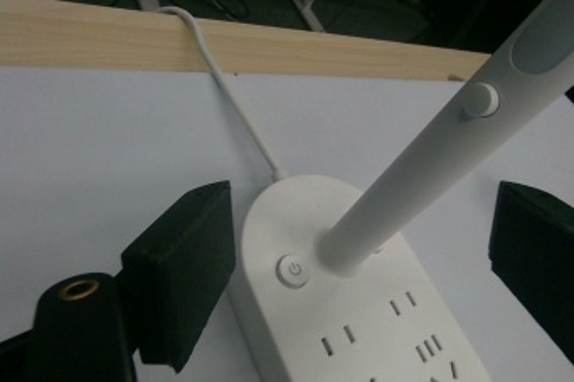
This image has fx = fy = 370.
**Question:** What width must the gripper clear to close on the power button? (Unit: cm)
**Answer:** I'd say 1.4 cm.

